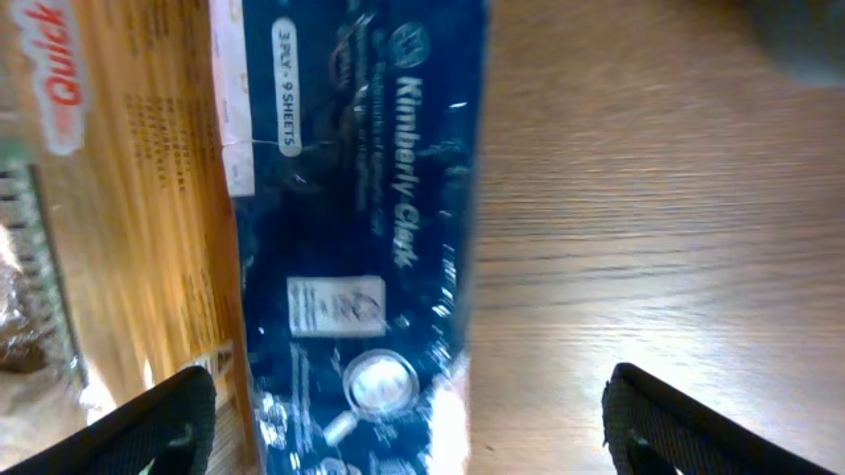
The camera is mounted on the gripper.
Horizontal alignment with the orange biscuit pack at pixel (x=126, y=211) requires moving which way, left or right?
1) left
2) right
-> 1
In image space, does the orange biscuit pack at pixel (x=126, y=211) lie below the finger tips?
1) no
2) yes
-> 1
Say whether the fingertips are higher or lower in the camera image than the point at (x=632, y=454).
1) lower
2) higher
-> 2
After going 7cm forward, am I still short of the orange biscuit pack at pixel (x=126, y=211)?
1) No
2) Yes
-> 1
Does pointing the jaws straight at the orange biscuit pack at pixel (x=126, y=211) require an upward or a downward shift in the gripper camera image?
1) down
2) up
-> 2
